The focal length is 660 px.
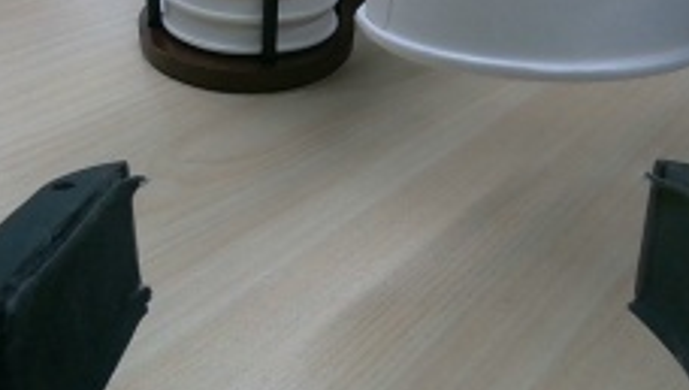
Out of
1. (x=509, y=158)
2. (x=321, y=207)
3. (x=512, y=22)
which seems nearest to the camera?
(x=512, y=22)

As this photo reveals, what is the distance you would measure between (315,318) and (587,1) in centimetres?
11.7

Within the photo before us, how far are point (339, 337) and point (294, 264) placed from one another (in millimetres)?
31

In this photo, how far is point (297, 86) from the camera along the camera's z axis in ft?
0.969

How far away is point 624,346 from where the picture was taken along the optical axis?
200 millimetres

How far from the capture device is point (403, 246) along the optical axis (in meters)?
0.223

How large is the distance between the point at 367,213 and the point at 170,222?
0.068m

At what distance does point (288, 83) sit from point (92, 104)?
0.084 m

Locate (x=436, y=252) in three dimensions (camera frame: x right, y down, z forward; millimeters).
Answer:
(31, 19, 223)

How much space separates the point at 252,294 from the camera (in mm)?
201

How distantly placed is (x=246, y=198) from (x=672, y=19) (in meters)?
0.150

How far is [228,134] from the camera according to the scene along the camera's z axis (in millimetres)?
264

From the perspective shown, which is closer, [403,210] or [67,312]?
[67,312]

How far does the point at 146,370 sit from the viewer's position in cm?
17.8

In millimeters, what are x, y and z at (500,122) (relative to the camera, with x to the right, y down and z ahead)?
(69, -32, 289)

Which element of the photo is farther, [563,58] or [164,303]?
[164,303]

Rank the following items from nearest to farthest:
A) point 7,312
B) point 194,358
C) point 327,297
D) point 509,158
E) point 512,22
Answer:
point 7,312 → point 512,22 → point 194,358 → point 327,297 → point 509,158

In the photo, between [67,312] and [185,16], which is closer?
[67,312]

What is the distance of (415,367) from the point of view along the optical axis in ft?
0.615

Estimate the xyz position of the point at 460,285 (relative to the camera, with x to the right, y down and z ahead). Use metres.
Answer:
(0.037, 0.029, 0.212)

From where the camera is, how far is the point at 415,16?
139mm

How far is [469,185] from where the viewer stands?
0.253 metres

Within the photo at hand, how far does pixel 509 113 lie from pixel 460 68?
169 mm
